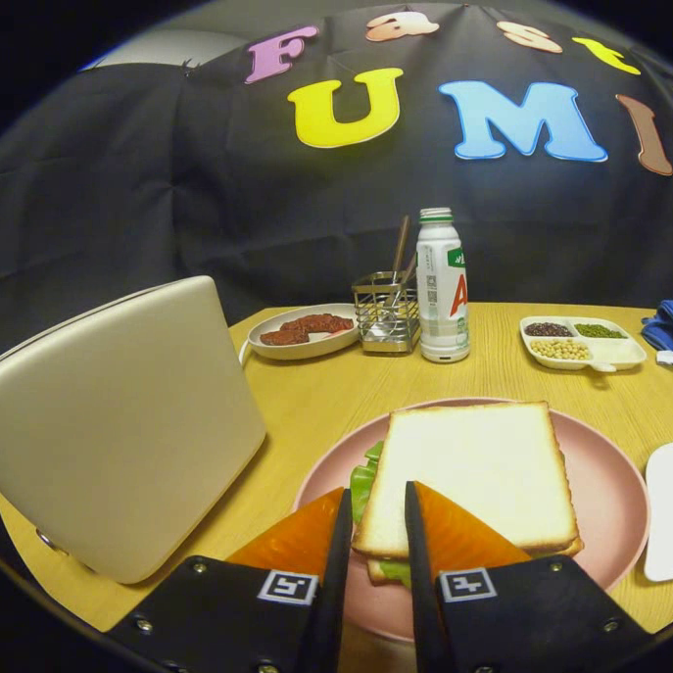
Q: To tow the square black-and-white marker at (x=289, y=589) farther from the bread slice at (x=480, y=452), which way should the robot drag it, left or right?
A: left
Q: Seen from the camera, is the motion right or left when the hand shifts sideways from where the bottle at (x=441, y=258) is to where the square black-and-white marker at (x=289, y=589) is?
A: left
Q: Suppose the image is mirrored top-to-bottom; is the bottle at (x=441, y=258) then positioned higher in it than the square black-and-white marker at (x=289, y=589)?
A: no
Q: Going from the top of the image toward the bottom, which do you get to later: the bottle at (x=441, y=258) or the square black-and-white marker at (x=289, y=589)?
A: the square black-and-white marker
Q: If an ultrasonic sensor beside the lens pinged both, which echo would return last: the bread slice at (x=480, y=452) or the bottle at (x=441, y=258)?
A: the bottle
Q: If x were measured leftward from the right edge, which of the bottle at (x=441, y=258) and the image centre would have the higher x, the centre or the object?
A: the centre
